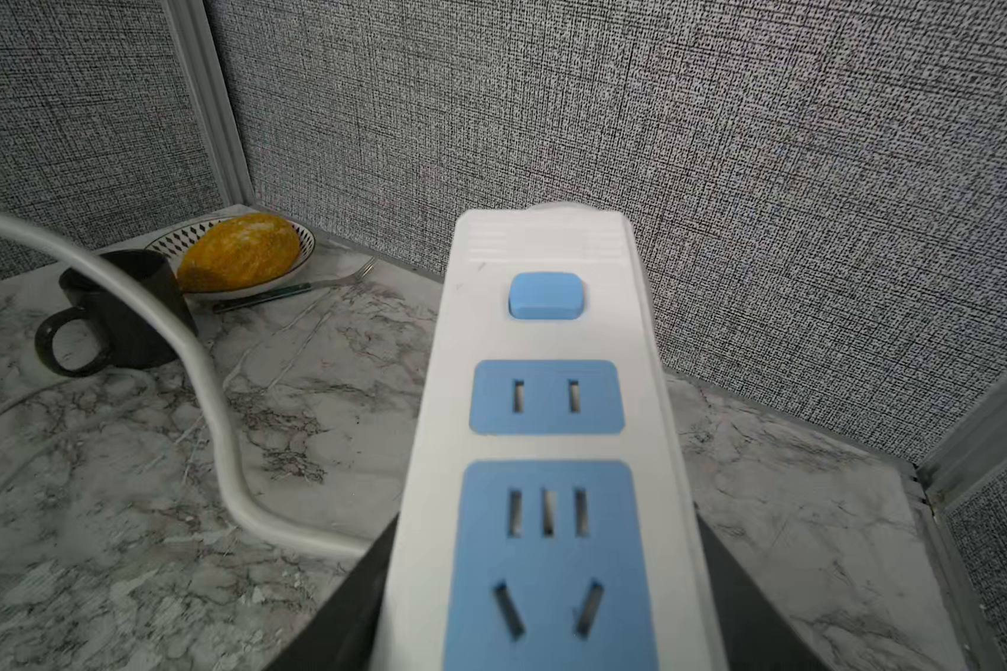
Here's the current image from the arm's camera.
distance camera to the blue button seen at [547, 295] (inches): 3.9
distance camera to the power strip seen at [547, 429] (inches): 3.1
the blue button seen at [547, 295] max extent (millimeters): 19
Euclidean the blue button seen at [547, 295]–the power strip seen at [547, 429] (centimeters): 3.3
